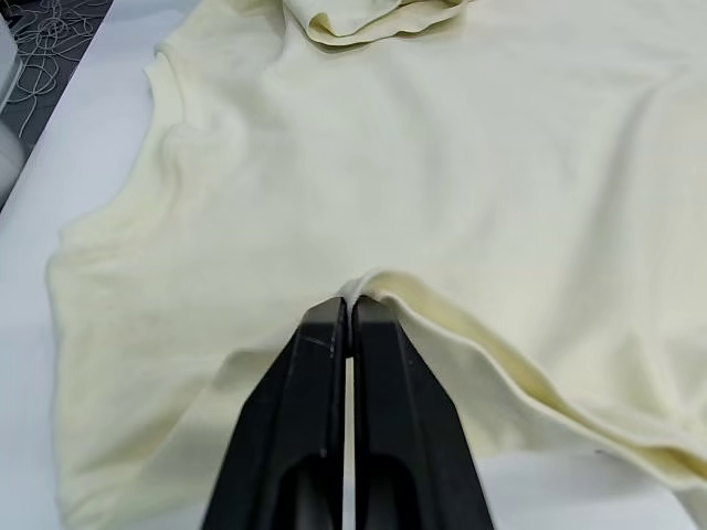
[request] Quick one: depth of the spot at pixel <71, 202>? Report lengths in millimetres.
[reply] 176
[request] Quick check: how far is the spot at pixel <347, 74> from the spot at pixel <544, 442>? Report lengths in millimetres.
[reply] 217
[request] What's the range from the camera to the spot at pixel <616, 498>? Report lengths in millimetres.
[reply] 99
[request] the depth at the spot at pixel <544, 442>? Report lengths in millimetres.
[reply] 100
[request] Straight-line distance, the spot at pixel <70, 146> to the spot at pixel <84, 454>? Report lengths in millimetres.
[reply] 178
[request] Distance from the spot at pixel <616, 498> to the spot at pixel <119, 187>? Report lengths in millimetres.
[reply] 249
